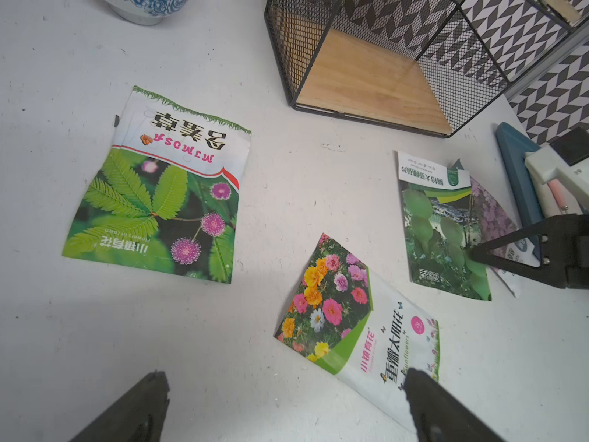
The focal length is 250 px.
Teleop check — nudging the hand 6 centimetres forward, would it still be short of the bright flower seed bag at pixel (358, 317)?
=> Yes
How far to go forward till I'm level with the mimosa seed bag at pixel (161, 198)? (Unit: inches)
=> Close to 4.7 inches.
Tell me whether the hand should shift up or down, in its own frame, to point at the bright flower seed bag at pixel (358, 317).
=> It's down in the gripper's frame.
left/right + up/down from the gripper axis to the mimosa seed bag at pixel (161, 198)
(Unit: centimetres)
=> You'd move 8.3 centimetres left and 2.2 centimetres up.
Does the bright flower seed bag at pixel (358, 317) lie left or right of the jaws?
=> Easy: right.
